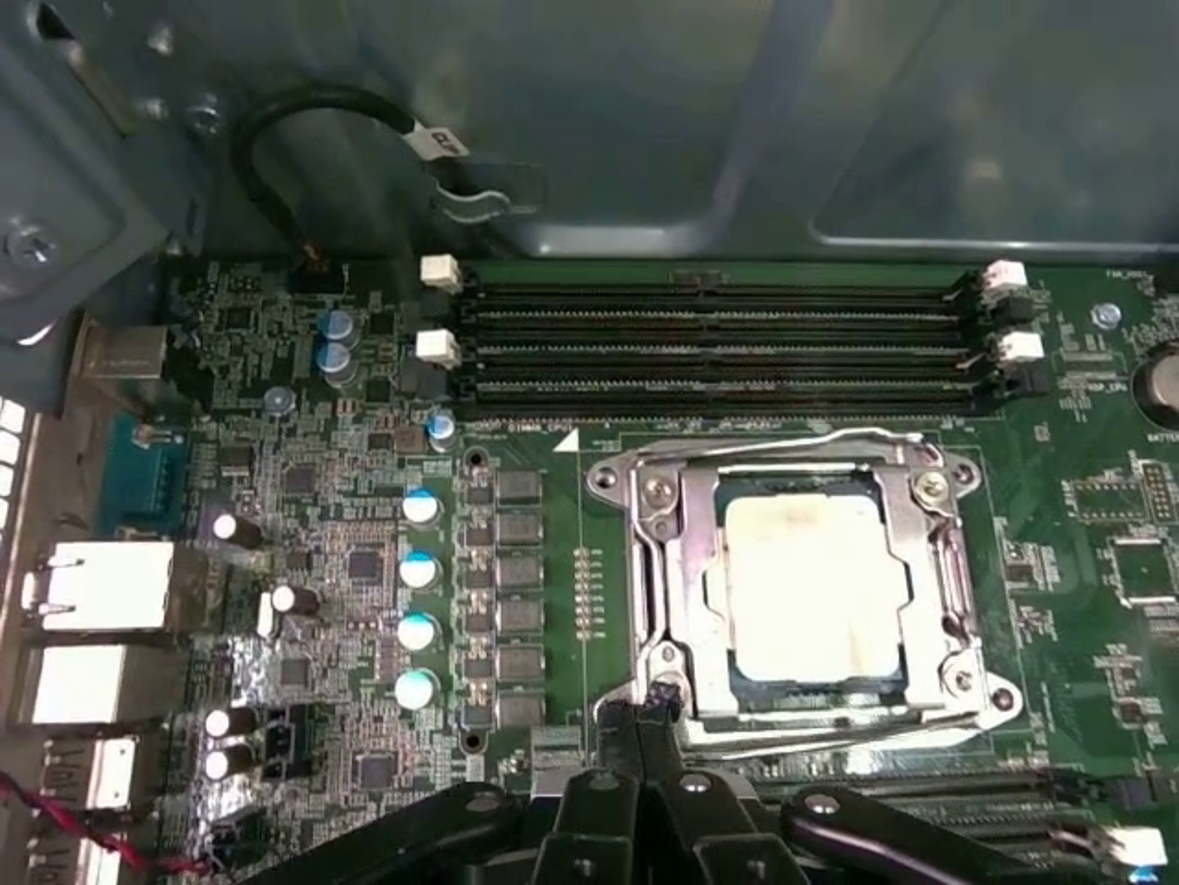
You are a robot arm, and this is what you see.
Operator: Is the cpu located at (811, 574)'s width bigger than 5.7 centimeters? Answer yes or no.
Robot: No
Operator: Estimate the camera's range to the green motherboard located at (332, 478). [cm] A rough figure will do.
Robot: 18 centimeters
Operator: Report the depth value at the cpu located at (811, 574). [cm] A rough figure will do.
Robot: 17 centimeters
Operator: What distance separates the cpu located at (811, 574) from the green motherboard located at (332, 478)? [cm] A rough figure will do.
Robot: 12 centimeters
